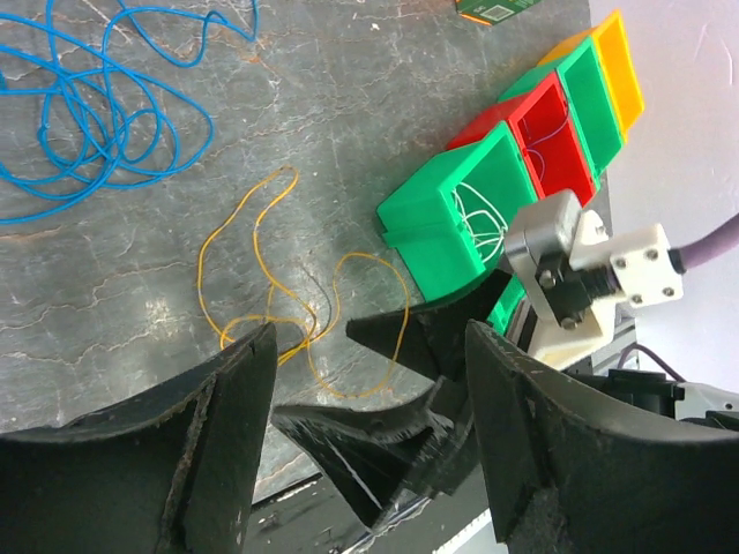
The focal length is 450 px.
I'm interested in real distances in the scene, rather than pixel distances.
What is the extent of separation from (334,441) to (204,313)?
11.8cm

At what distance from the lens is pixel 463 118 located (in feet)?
1.545

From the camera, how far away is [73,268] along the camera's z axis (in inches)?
9.15

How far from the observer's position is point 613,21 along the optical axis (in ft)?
1.867

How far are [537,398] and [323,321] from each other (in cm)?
26.0

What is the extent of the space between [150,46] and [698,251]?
0.293 m

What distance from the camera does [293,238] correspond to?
1.063ft

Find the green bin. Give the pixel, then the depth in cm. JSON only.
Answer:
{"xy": [427, 201], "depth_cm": 32.6}

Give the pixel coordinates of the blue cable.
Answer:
(103, 114)

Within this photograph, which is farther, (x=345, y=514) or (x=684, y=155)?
(x=684, y=155)

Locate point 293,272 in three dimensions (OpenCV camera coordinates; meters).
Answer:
(-0.059, -0.004, 0.322)

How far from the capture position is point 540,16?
1.980 feet

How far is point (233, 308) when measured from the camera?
0.290m

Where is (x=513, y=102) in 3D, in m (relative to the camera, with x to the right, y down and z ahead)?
(0.133, -0.171, 0.437)

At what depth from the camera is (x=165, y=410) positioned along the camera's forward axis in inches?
3.14

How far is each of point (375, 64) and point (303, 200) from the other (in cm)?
15.0

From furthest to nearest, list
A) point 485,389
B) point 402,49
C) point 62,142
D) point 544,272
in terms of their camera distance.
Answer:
point 402,49 → point 62,142 → point 544,272 → point 485,389

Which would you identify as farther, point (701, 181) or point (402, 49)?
point (701, 181)

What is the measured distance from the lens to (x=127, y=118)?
0.808 ft
